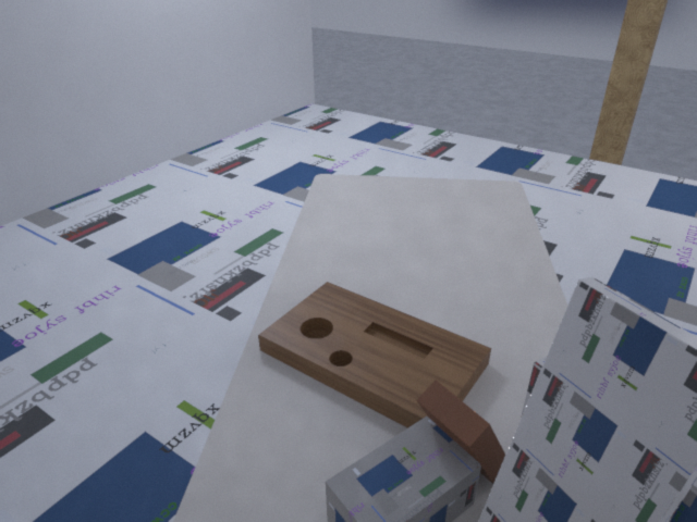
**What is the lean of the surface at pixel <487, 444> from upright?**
0 deg.

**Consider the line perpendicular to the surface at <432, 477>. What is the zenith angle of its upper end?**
0 deg.

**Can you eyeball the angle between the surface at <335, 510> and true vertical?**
0 deg.

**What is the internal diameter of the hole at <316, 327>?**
32 millimetres.

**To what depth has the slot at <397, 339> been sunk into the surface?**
7 millimetres.

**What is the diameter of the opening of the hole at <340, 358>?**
21 millimetres.

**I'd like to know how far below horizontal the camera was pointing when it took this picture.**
33 deg.

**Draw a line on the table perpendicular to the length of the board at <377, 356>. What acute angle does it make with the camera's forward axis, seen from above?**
35 deg.

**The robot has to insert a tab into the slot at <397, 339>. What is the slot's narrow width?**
17 millimetres.

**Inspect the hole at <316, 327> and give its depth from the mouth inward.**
16 millimetres.

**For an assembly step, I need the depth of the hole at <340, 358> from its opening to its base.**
16 millimetres.

